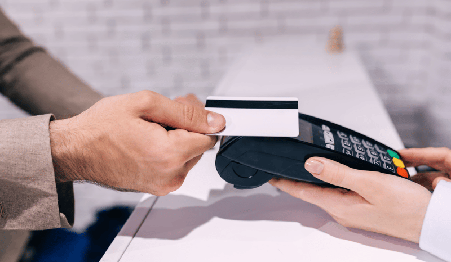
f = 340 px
The length of the white credit card located at (256, 115) is about 9 cm.
Measured in 3D, the distance from the white credit card located at (256, 115) to the payment terminal located at (297, 150) is 5 cm.
